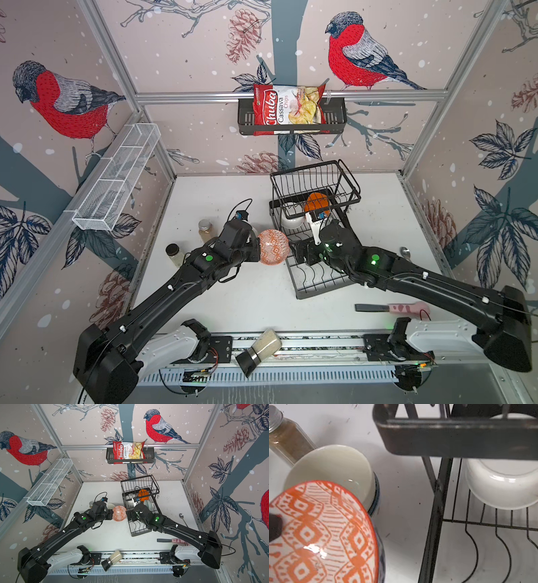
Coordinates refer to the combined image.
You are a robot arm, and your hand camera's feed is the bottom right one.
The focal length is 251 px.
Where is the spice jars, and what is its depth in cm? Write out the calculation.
Pixel: (285, 438)
Edges: (269, 447), (294, 422)
Span in pixels = √((294 - 269)² + (447 - 422)²) = 35 px
True span ≈ 5.3 cm
Distance from the camera = focal length × true span / span in pixels = 251 × 5.3 / 35 = 38.0 cm
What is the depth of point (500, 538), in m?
0.309
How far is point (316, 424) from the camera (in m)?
0.513
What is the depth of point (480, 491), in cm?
30.8
